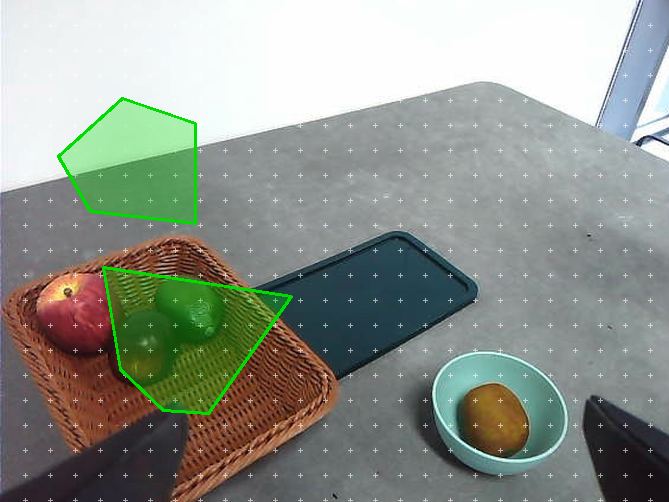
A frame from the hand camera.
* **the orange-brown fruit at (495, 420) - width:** 60 mm.
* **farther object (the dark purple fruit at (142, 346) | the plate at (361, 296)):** The plate.
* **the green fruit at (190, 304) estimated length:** 76 mm.
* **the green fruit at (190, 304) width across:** 50 mm.
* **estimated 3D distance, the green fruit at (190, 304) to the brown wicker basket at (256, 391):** 106 mm.
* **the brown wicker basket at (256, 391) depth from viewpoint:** 515 mm.
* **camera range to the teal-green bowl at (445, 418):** 507 mm.
